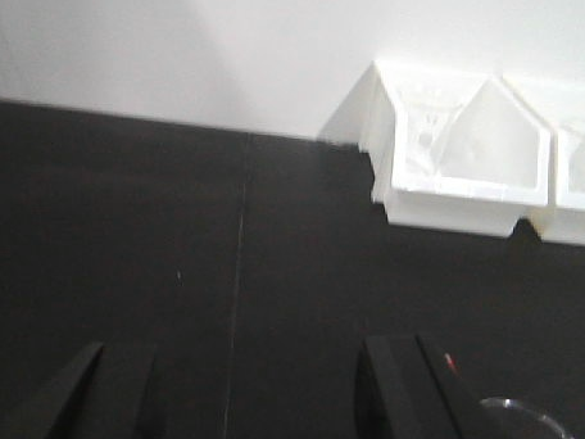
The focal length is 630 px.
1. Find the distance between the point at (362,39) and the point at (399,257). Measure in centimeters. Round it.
It comes to 30 centimeters.
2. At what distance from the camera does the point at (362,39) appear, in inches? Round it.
I'd estimate 30 inches.
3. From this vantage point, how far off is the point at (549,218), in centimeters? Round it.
Approximately 65 centimeters.
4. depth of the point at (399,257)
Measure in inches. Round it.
Around 23 inches.
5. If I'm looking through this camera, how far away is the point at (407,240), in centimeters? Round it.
It's about 62 centimeters away.
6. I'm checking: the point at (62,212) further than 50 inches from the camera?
no
